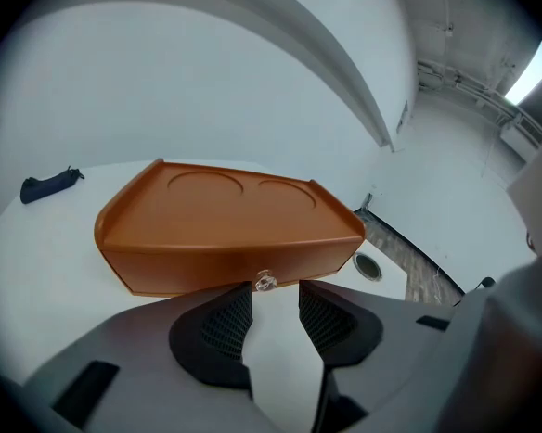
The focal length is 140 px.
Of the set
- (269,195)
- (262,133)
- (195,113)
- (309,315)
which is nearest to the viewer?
(309,315)

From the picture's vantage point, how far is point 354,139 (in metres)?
1.212

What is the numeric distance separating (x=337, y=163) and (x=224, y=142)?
1137 mm

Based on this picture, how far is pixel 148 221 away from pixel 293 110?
87.2 cm

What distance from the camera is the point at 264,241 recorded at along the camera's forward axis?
0.341 ft

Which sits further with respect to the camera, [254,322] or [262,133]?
[262,133]

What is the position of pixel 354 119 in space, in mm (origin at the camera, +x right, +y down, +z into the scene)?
(763, -901, 1015)

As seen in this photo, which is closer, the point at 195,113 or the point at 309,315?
the point at 309,315

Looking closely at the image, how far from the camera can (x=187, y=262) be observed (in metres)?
0.085

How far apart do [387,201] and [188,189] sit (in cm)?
325.0

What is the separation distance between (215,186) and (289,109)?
2.520 ft

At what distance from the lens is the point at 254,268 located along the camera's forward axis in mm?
113

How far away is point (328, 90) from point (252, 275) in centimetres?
112.2

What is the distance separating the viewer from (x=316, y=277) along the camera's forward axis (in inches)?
6.51

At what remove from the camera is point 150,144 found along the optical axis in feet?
1.336

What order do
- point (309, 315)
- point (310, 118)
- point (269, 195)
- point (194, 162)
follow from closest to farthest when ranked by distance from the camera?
point (309, 315) → point (269, 195) → point (194, 162) → point (310, 118)

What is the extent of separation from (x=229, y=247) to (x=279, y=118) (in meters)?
0.798

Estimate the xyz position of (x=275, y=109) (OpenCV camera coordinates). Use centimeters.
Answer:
(1.9, -55.1, 61.7)

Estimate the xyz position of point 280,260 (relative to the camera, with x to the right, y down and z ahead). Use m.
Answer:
(0.008, 0.037, 0.115)

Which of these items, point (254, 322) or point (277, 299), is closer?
point (254, 322)

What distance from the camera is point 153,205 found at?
10.0 cm

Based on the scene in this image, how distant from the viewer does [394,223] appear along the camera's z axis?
7.435ft

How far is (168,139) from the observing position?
1.442 ft
